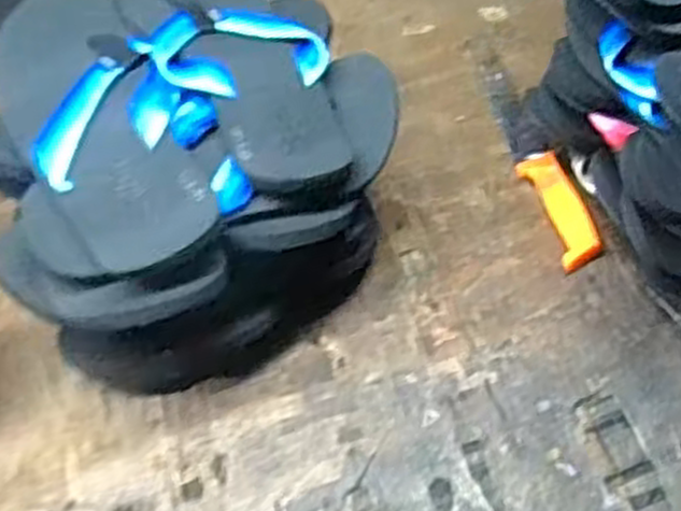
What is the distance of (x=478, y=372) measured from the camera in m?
0.61

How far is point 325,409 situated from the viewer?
1.993 ft

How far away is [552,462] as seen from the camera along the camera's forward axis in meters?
0.57

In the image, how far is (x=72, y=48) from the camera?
0.62 metres

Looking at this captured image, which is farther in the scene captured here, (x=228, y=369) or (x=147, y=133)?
(x=228, y=369)

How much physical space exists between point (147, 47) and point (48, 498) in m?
0.29

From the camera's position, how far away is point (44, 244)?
0.55 m

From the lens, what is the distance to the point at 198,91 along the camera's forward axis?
571 mm

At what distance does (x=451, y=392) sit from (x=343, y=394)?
7.4cm

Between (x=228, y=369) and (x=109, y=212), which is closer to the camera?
(x=109, y=212)

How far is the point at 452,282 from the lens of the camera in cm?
65.3

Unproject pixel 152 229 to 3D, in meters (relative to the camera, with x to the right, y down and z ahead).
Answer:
(-0.106, -0.018, 0.535)

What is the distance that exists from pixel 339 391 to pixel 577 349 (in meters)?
0.17

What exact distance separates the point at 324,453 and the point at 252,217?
0.542 ft

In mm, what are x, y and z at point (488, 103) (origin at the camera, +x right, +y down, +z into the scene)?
(137, -140, 758)

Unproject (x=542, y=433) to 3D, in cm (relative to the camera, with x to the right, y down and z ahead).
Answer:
(14.0, 12.2, 57.7)

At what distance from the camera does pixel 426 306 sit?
2.115 feet

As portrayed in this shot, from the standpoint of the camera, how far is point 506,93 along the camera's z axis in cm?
76.4

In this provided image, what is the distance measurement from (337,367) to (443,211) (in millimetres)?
159
